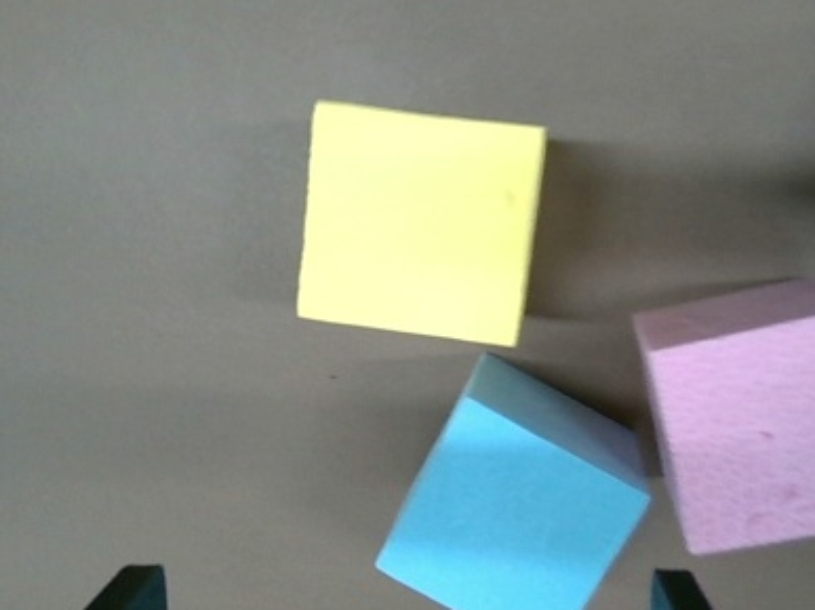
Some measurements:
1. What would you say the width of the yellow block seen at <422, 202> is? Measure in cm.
About 6.1 cm across.
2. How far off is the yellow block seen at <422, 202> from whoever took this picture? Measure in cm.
22.0 cm.
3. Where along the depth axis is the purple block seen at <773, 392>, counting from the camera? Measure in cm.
Somewhere near 21.4 cm.
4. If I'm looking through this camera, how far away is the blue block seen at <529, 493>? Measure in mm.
228 mm.
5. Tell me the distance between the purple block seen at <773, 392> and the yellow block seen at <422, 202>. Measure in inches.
About 4.2 in apart.
